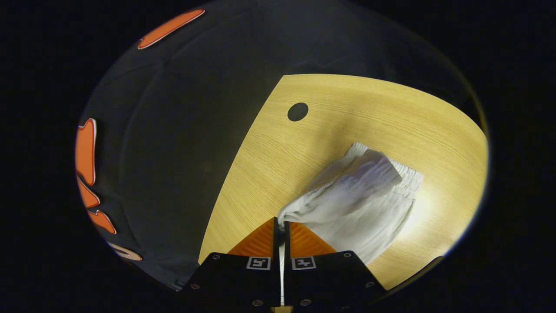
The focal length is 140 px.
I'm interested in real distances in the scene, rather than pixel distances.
distance from pixel (x=340, y=96) to pixel (x=374, y=81) is roughly 10 centimetres
The distance between the lens and pixel (x=238, y=131) is 40 centimetres.
Pixel (x=310, y=161) sits 26 centimetres from the camera.
